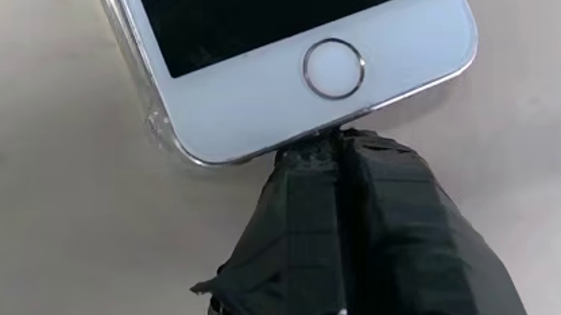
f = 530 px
Q: What would you say the width of the home button seen at (335, 67) is?
A: About 1.1 cm.
Q: Estimate the camera's range to the home button seen at (335, 67).
A: About 9.3 cm.
